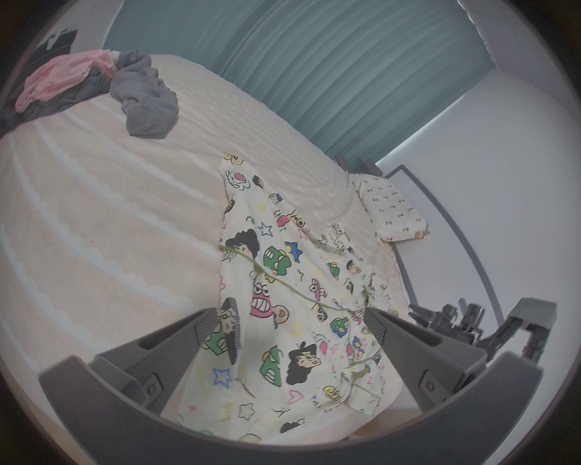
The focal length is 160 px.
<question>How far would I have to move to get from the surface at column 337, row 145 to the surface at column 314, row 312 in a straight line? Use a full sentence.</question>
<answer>The segment joining the surface at column 337, row 145 and the surface at column 314, row 312 has a length of 159.0 centimetres.</answer>
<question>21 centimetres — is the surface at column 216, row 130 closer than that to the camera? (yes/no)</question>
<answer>no</answer>
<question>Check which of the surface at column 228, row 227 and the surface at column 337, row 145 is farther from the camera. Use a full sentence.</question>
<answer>Checking the surface at column 228, row 227 against the surface at column 337, row 145, the farther from the camera turns out to be the surface at column 337, row 145.</answer>
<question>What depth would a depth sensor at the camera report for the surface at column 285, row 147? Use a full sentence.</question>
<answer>Judging by eye, the surface at column 285, row 147 is 60.8 centimetres from the camera.</answer>
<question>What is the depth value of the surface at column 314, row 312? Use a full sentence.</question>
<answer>Along the camera's viewing axis, the surface at column 314, row 312 is 24.3 centimetres out.</answer>
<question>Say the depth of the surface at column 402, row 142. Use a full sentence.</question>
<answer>The picture puts the surface at column 402, row 142 at a depth of 127.8 centimetres.</answer>
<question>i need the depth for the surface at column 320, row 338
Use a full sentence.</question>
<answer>Judging by eye, the surface at column 320, row 338 is 22.2 centimetres from the camera.</answer>
